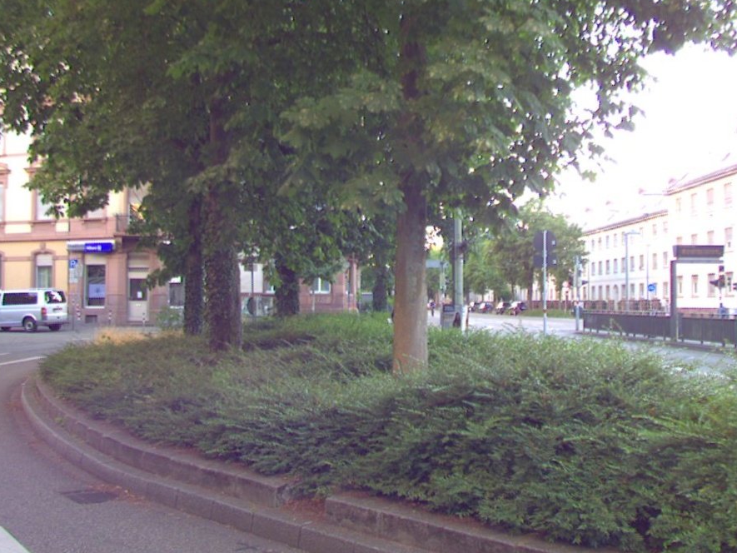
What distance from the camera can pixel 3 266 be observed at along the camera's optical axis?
44.7 metres

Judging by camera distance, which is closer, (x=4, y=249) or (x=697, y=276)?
(x=4, y=249)

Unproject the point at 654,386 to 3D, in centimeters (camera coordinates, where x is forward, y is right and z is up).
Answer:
(511, 174, -65)

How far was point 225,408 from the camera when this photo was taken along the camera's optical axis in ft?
25.1

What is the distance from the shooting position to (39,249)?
43.9 m

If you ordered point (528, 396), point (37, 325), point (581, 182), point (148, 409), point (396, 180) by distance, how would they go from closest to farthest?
point (528, 396) → point (396, 180) → point (148, 409) → point (581, 182) → point (37, 325)

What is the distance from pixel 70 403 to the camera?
33.8 ft

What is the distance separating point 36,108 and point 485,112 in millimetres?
11812

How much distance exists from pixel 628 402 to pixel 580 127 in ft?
12.2

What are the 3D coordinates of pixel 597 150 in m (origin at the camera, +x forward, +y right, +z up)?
(8.02, 2.20, 1.18)

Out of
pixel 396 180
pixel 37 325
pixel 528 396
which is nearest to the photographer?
pixel 528 396

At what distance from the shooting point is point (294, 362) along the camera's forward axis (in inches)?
466

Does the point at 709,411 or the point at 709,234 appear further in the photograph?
the point at 709,234

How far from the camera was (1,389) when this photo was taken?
14.8 m

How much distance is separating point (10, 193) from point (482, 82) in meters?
43.4

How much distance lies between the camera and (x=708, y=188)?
60680mm

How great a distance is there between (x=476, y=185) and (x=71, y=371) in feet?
23.3

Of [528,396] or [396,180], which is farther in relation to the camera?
[396,180]

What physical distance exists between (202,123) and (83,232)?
32.4 metres

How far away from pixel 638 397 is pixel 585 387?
1.09 ft

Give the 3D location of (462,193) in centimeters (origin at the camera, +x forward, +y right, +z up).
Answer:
(789, 89, 76)

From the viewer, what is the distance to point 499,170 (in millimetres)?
7505

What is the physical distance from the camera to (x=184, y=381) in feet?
28.9
